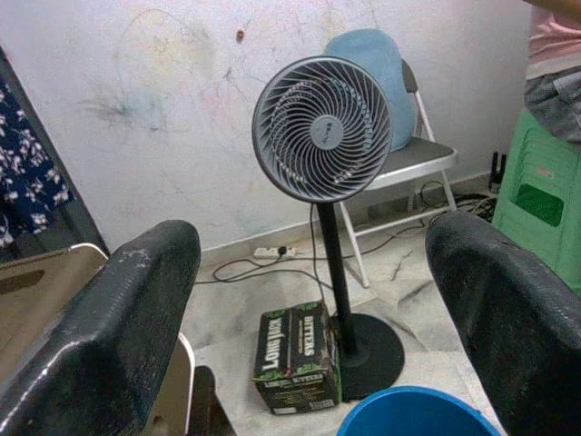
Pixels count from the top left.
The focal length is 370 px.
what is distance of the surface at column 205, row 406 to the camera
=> 0.51 metres.
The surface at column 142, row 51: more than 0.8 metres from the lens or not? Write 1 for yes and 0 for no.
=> 1
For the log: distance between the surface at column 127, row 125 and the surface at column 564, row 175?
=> 1.33 metres.
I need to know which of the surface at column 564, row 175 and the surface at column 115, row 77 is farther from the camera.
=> The surface at column 115, row 77.
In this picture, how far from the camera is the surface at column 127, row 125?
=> 1.30 metres.
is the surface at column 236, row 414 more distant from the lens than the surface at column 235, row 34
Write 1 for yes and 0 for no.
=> 0
